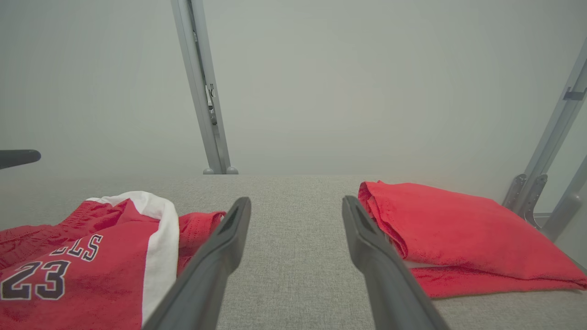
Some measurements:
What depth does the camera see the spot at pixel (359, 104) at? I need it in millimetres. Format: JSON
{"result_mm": 633}
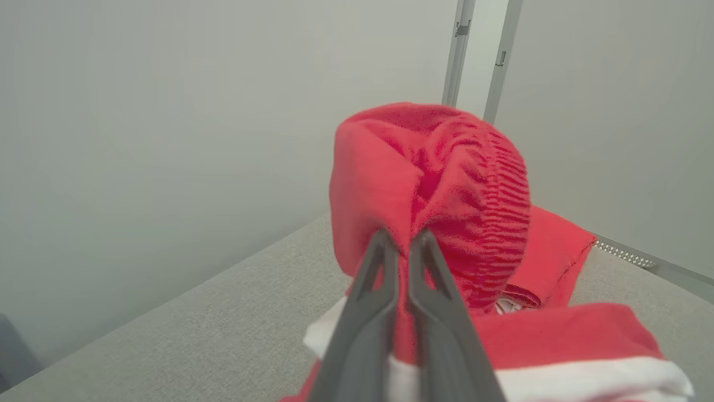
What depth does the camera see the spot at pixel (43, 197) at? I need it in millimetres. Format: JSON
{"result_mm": 518}
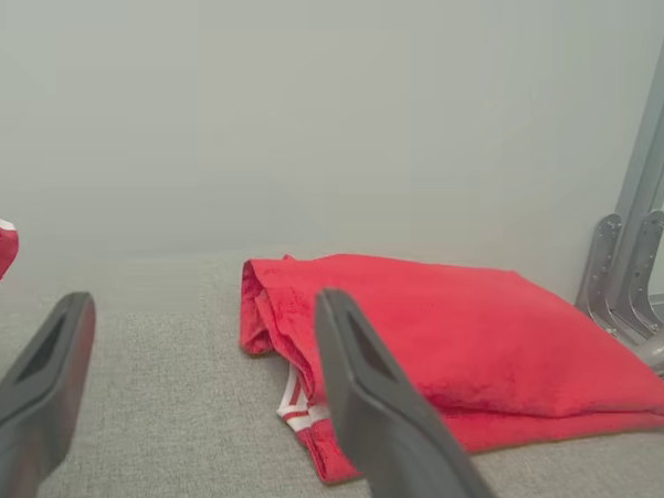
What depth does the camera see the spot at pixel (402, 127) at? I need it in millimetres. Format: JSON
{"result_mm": 772}
